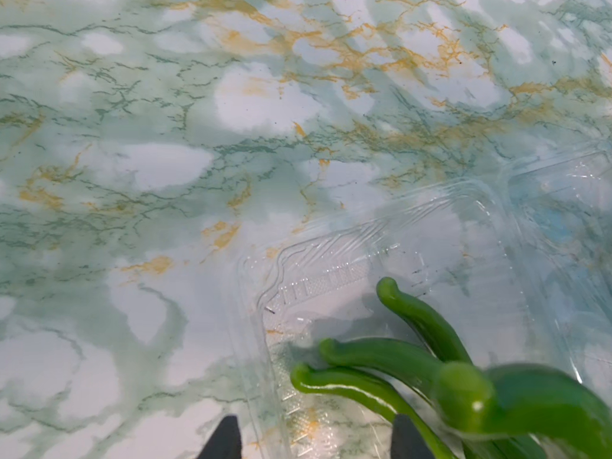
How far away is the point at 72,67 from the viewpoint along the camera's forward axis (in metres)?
0.19

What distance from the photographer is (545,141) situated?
290 millimetres

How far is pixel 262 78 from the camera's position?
22.5 cm

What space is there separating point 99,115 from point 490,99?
253mm

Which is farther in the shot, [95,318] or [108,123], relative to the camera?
[108,123]

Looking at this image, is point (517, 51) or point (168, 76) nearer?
point (168, 76)

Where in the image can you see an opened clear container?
(336, 248)

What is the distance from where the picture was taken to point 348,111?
238 millimetres

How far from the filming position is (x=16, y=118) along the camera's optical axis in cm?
17.8

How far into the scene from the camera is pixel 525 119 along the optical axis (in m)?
0.29

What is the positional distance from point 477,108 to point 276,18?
150 mm

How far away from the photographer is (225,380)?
0.18 m

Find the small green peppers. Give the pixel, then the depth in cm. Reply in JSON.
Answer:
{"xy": [366, 387], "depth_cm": 18.9}

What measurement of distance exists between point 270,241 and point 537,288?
0.575 feet

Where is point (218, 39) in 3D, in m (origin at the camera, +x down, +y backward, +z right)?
(-0.102, -0.222, -0.049)

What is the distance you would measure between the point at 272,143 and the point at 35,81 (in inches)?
4.58

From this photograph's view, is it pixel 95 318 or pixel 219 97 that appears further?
pixel 219 97

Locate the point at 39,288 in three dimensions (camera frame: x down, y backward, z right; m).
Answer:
(0.022, -0.166, -0.111)

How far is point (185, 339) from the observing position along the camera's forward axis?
180 millimetres
